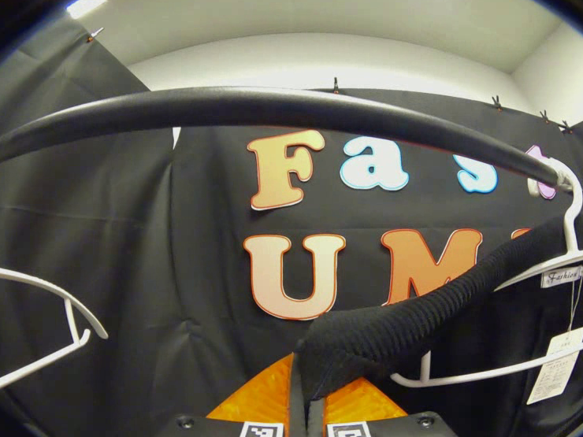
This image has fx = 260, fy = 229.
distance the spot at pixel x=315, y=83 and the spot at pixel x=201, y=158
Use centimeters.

about 70.7 cm

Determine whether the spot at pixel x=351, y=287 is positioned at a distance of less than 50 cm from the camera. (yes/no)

no

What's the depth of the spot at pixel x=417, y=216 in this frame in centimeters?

about 69.4 cm

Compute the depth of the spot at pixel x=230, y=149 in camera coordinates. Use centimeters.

about 91.6 cm

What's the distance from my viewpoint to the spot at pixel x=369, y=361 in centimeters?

about 10.6 cm

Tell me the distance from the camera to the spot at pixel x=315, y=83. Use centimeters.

about 109.5 cm

